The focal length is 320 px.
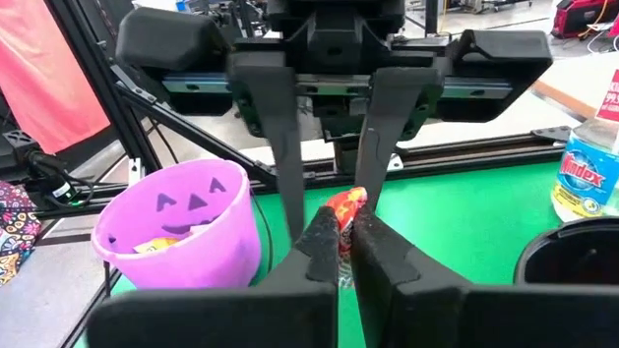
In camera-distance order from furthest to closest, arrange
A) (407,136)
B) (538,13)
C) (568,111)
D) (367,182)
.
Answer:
(538,13) → (568,111) → (407,136) → (367,182)

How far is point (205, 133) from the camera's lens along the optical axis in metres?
0.529

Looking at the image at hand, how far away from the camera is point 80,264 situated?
6.159 ft

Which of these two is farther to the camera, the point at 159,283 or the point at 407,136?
the point at 159,283

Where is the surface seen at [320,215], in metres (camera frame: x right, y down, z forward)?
(0.003, 0.013, 0.097)

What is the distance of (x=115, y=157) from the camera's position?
3.062 metres

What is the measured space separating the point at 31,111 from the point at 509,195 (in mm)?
3393

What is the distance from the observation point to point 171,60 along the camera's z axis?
13.6 cm

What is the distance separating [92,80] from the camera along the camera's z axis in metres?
0.490

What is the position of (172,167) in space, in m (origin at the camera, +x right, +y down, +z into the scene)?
(-0.187, -0.009, 0.436)

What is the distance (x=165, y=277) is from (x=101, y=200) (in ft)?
1.507

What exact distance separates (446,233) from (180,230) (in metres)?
0.369

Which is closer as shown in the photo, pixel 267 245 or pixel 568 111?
pixel 267 245

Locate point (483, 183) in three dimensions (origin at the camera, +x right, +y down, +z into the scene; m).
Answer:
(0.273, 0.015, 0.498)

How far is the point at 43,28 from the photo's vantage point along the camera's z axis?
103.96 inches

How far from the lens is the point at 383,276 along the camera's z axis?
0.066 meters

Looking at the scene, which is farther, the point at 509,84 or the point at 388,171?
the point at 388,171

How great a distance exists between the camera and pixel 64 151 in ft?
9.290

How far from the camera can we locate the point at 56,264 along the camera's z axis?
1.923 meters

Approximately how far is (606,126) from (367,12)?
329mm

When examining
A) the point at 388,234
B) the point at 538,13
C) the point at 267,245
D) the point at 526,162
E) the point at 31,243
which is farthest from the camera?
the point at 538,13

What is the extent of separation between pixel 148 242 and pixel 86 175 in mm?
3012

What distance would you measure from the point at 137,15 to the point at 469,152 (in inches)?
21.79
